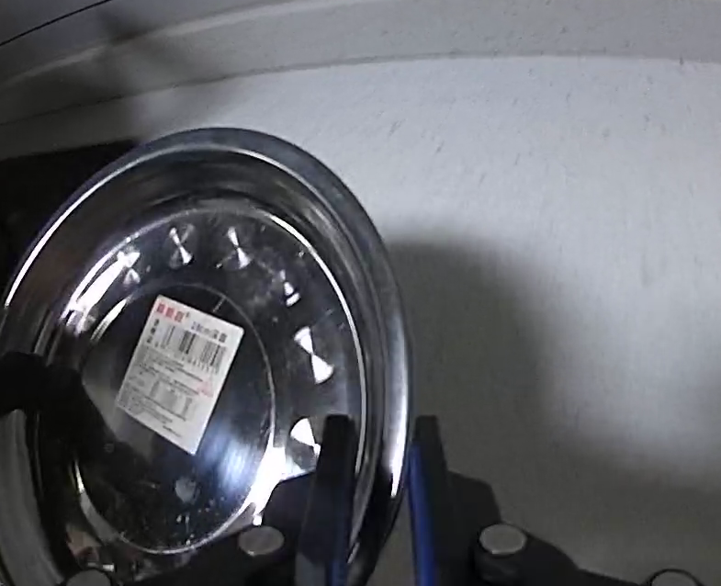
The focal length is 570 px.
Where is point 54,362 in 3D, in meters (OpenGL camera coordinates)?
(-0.121, -0.028, -0.199)

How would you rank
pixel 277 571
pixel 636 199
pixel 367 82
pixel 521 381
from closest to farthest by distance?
1. pixel 277 571
2. pixel 521 381
3. pixel 636 199
4. pixel 367 82

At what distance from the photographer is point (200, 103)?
0.393 metres

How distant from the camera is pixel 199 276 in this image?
7.51 inches

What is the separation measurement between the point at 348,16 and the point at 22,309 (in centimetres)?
25.7

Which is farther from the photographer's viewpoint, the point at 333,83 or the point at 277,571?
the point at 333,83

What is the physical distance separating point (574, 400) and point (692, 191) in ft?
0.399

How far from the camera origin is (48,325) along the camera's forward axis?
0.204 m

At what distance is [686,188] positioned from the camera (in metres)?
0.236

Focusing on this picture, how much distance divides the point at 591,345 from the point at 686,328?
0.042 m

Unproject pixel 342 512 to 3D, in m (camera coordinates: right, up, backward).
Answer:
(-0.003, -0.038, -0.094)

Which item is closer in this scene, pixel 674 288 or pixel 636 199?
pixel 674 288

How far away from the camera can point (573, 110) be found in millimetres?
281

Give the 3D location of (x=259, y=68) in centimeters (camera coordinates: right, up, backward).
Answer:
(-7.4, 16.2, -38.2)

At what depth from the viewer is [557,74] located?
0.299 metres

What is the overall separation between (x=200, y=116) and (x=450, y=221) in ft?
0.712

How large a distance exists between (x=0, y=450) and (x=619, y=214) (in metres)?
0.281

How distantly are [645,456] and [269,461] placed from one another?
136 millimetres

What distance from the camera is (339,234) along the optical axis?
153mm

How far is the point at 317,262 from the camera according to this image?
171 mm

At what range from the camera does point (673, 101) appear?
26.4 centimetres

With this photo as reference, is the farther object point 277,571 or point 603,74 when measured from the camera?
point 603,74

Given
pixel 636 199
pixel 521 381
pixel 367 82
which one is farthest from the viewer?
pixel 367 82
